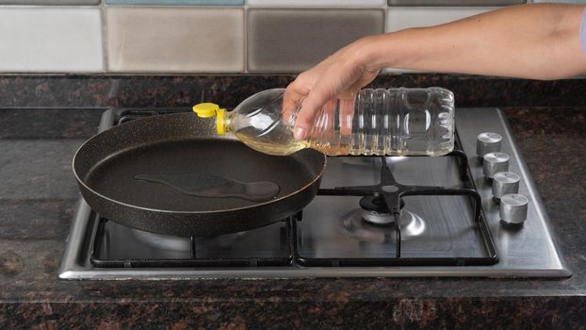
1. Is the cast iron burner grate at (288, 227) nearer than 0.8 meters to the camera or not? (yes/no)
No.
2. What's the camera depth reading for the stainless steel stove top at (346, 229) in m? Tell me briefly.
Roughly 1.58 meters.
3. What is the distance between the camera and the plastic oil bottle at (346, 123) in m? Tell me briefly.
I'd estimate 1.67 meters.
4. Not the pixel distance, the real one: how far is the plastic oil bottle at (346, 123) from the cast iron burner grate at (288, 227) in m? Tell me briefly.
Looks like 0.18 meters.
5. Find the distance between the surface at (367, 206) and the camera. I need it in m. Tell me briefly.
The camera is 1.60 meters from the surface at (367, 206).
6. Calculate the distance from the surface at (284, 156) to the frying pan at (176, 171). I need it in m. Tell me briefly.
My estimate is 0.13 meters.
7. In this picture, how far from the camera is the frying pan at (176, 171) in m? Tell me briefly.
1.66 meters from the camera.
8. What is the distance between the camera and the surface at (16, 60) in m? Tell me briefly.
About 1.84 meters.
